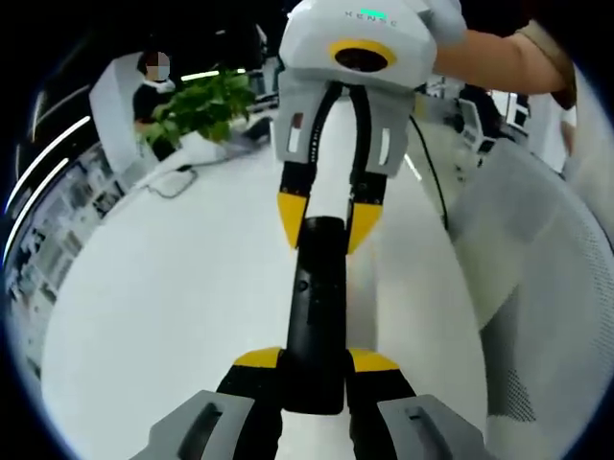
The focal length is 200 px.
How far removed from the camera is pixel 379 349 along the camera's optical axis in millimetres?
166

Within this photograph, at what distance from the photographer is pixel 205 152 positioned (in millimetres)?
535

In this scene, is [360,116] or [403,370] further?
[403,370]

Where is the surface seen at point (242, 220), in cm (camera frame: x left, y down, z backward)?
(12.4, -4.3, -32.0)

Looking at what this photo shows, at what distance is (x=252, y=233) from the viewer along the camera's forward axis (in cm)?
29.5

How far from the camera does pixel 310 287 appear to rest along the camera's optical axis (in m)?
0.130

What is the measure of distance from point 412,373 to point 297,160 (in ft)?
0.654

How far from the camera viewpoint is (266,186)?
15.24 inches

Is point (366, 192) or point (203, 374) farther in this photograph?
point (203, 374)

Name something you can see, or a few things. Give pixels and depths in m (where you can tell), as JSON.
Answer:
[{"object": "white table", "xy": [173, 287], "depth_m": 0.240}, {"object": "mesh chair", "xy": [537, 259]}, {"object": "green plant", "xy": [197, 101], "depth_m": 0.375}]

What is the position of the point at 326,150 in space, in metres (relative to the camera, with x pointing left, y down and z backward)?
(-0.025, -0.244, -0.477)

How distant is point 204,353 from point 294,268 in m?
0.147

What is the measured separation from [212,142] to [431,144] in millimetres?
2586

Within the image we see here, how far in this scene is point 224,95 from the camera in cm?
39.2

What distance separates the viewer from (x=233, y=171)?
18.72 inches

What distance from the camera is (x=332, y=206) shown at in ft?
1.030

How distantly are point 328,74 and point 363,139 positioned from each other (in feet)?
0.170

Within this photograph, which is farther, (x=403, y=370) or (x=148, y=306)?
(x=148, y=306)
